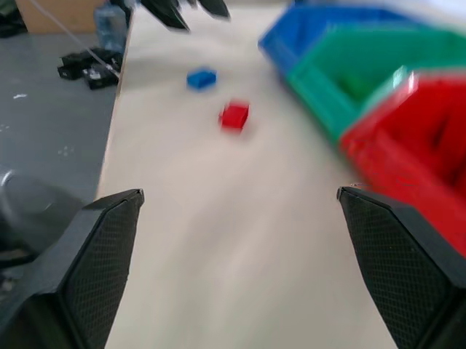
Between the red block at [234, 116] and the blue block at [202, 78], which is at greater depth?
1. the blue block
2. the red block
1.

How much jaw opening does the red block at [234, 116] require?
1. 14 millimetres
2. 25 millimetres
2.

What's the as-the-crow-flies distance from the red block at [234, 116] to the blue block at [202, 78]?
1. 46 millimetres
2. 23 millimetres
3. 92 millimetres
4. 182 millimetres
3.

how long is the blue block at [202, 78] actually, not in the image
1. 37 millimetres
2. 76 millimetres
1.

